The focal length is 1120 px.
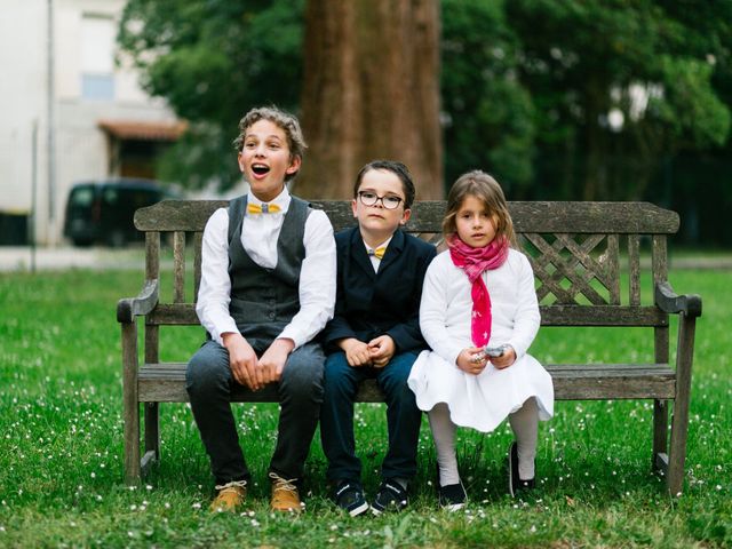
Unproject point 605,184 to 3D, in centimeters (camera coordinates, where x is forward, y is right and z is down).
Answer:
(2584, 552, -207)

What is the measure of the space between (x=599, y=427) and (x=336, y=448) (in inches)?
81.4

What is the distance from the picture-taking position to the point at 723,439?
556 centimetres

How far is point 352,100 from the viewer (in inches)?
473

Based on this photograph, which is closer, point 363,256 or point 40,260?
point 363,256

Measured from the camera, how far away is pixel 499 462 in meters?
5.16

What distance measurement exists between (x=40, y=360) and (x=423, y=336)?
4146mm

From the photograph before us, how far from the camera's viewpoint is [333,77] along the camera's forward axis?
1201 cm

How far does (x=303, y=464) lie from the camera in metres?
4.52

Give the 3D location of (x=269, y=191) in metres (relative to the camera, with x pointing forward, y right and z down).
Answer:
(4.66, -0.40, -0.34)

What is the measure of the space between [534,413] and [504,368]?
240 millimetres

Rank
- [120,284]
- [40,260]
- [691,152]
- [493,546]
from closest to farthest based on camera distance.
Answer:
[493,546] → [120,284] → [40,260] → [691,152]

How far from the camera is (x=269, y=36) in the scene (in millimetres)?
20562

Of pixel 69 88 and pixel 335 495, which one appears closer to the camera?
pixel 335 495

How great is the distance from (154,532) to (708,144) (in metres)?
25.9

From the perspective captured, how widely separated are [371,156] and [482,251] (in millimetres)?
7619

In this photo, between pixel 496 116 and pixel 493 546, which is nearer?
pixel 493 546

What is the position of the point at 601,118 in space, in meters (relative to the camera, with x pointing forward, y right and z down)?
(27.16, 5.69, -3.78)

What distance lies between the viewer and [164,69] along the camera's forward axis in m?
24.2

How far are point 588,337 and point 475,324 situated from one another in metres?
5.76

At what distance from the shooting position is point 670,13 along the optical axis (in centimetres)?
2388

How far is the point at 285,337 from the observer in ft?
14.6

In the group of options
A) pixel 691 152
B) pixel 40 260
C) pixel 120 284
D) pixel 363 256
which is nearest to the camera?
pixel 363 256
